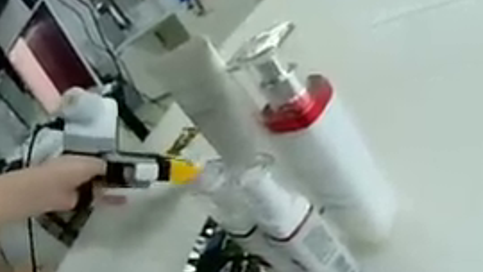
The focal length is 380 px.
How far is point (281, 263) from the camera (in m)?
0.236
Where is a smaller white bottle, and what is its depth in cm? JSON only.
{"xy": [290, 224], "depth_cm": 20.3}
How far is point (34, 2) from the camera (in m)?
0.714
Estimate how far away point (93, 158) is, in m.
0.415
